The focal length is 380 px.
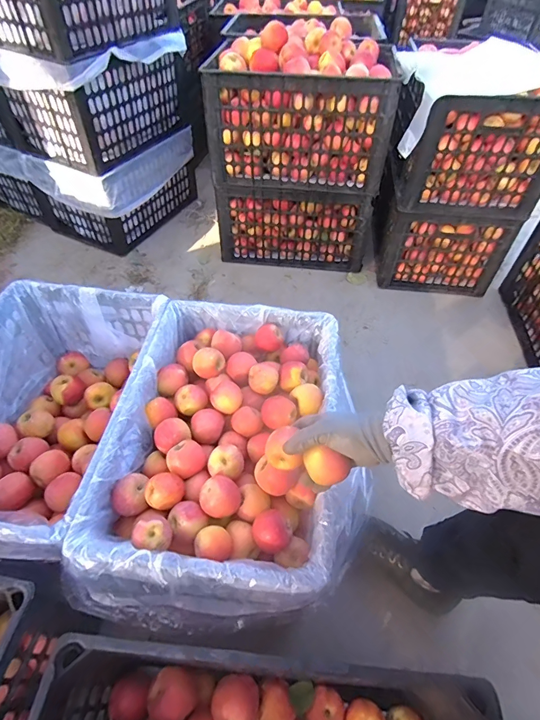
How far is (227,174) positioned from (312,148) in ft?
0.831

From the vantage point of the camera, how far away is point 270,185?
1.129 m

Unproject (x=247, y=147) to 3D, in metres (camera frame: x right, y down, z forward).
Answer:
(-0.061, -0.586, 1.057)

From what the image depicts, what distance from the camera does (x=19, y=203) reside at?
1.474m

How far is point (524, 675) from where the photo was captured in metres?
0.646

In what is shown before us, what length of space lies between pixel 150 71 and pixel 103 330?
877mm

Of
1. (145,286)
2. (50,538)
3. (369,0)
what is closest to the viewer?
(50,538)

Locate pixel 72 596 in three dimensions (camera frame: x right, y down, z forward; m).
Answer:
(-0.273, 0.328, 0.532)

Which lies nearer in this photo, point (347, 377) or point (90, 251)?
point (347, 377)

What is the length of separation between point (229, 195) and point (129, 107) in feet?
1.356

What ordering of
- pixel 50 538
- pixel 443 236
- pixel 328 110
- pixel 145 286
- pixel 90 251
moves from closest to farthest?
pixel 50 538, pixel 328 110, pixel 443 236, pixel 145 286, pixel 90 251

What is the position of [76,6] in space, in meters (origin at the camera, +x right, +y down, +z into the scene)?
(-0.463, -0.845, 0.917)

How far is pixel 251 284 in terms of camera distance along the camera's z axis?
1.274 meters

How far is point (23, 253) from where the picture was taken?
4.499ft

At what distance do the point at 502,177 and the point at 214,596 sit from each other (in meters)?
1.129

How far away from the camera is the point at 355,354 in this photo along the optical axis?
110.2 cm

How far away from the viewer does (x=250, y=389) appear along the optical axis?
27.31 inches

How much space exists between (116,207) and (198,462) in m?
0.998

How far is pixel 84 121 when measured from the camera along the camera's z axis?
1058 millimetres

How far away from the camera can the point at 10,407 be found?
0.830m

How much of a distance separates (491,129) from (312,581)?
1027 millimetres

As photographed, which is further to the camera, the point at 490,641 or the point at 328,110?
the point at 328,110

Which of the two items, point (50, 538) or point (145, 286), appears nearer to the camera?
point (50, 538)
